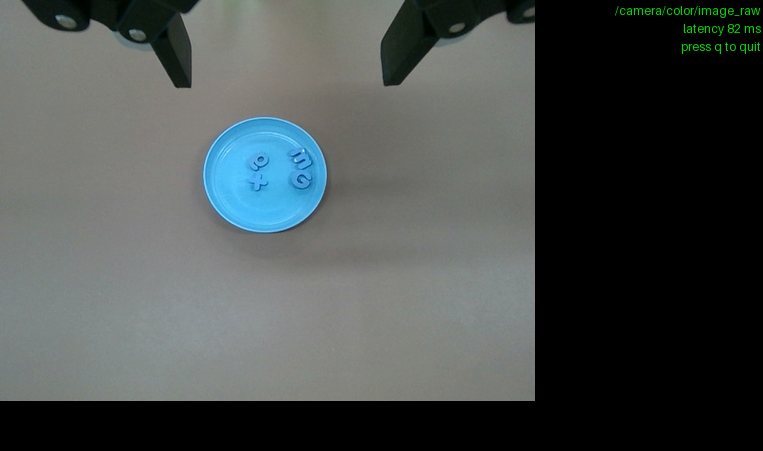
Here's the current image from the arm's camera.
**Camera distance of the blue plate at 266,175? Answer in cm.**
About 53.9 centimeters from the camera.

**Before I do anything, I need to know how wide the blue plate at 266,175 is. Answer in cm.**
Around 19.7 centimeters, I'd say.

